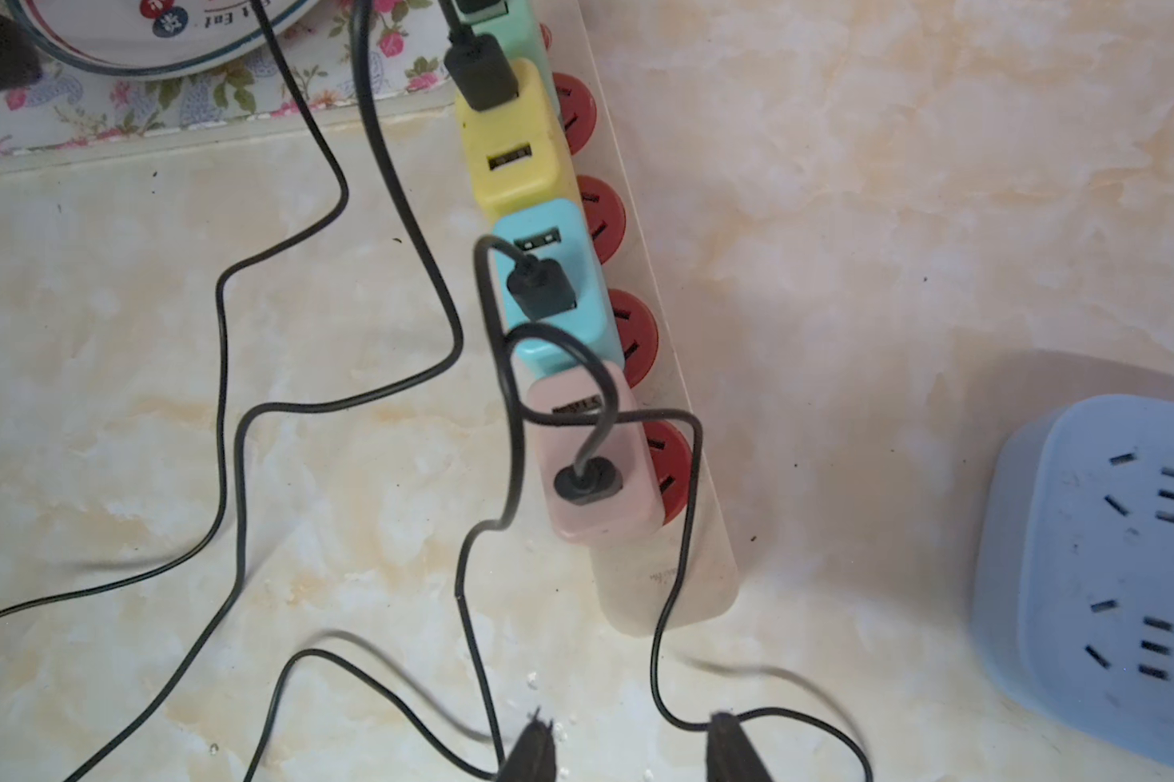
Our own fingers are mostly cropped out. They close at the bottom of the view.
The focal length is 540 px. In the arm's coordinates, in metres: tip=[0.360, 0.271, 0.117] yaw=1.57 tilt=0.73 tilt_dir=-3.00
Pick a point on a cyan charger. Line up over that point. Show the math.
Cyan charger: at (546, 228)
Going straight down, the gripper lands at: (668, 673)
Gap right in the picture ≈ -0.027 m
Gap up in the picture ≈ 0.114 m
Picture right, in the arm's axes = (cos(yaw), sin(yaw)) = (cos(1.57), sin(1.57)) = (0.001, 1.000)
Picture up, in the arm's axes = (-sin(yaw), cos(yaw)) = (-1.000, 0.001)
Move = gap right × picture right + gap up × picture up = -0.027 × (0.001, 1.000) + 0.114 × (-1.000, 0.001) = (-0.114, -0.027) m
Target = tip + move = (0.360, 0.271) + (-0.114, -0.027) = (0.246, 0.244) m
Distance to move = √((-0.114)² + (-0.027)²) = 0.117 m
Lined up to begin with (within 0.02 m)? 0.117 ≥ 0.02, so no
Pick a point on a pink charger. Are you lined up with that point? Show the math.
Pink charger: at (626, 514)
Going straight down, the gripper lands at: (668, 673)
Gap right in the picture ≈ -0.005 m
Gap up in the picture ≈ 0.042 m
Picture right, in the arm's axes = (cos(yaw), sin(yaw)) = (cos(1.57), sin(1.57)) = (0.001, 1.000)
Picture up, in the arm's axes = (-sin(yaw), cos(yaw)) = (-1.000, 0.001)
Move = gap right × picture right + gap up × picture up = -0.005 × (0.001, 1.000) + 0.042 × (-1.000, 0.001) = (-0.042, -0.005) m
Target = tip + move = (0.360, 0.271) + (-0.042, -0.005) = (0.318, 0.266) m
Distance to move = √((-0.042)² + (-0.005)²) = 0.042 m
Lined up (within 0.02 m)? 0.042 ≥ 0.02, so no
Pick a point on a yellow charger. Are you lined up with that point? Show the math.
Yellow charger: at (514, 135)
Going straight down, the gripper lands at: (668, 673)
Gap right in the picture ≈ -0.036 m
Gap up in the picture ≈ 0.141 m
Picture right, in the arm's axes = (cos(yaw), sin(yaw)) = (cos(1.57), sin(1.57)) = (0.001, 1.000)
Picture up, in the arm's axes = (-sin(yaw), cos(yaw)) = (-1.000, 0.001)
Move = gap right × picture right + gap up × picture up = -0.036 × (0.001, 1.000) + 0.141 × (-1.000, 0.001) = (-0.141, -0.036) m
Target = tip + move = (0.360, 0.271) + (-0.141, -0.036) = (0.219, 0.235) m
Distance to move = √((-0.141)² + (-0.036)²) = 0.146 m
Lined up (within 0.02 m)? 0.146 ≥ 0.02, so no
